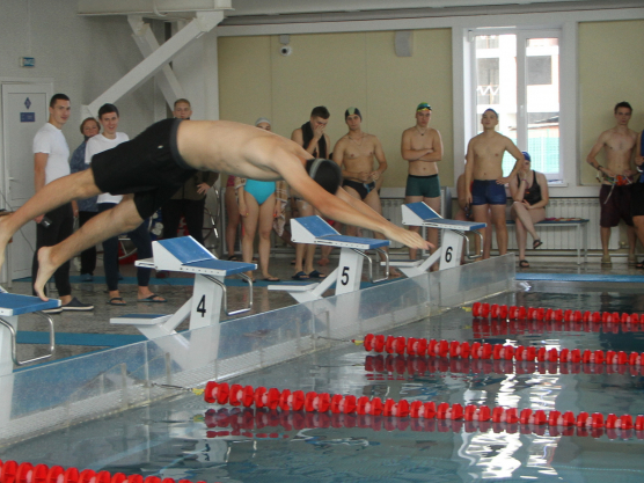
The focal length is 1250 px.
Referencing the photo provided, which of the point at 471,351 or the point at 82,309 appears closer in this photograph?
the point at 471,351

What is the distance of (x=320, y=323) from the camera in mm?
7474

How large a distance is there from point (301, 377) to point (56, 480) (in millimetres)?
2219

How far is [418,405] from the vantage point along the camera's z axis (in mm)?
5749

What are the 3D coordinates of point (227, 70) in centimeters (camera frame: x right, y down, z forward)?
(-102, -185, 1354)

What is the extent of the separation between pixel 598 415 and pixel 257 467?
1.63 m

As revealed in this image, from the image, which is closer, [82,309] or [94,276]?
[82,309]

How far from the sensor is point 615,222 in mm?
11644

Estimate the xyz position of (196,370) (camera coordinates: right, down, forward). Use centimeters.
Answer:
(-63, 65, 625)

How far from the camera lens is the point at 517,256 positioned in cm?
1191

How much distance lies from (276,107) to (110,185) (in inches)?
317

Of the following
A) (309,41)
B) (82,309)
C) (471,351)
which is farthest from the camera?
(309,41)

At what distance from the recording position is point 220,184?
12.9m

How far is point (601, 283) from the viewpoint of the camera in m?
10.5

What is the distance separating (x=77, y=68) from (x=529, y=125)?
14.9ft

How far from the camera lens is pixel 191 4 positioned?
1161 centimetres

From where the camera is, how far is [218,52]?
13.6 metres

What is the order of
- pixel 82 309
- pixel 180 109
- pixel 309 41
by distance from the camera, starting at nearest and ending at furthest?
pixel 82 309, pixel 180 109, pixel 309 41

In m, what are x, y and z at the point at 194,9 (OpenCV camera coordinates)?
(-1.19, -2.15, 11.62)

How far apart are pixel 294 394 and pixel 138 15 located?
22.6 ft

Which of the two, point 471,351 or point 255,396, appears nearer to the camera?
point 255,396

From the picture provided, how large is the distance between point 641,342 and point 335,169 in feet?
9.99

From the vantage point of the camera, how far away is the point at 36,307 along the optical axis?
537 cm
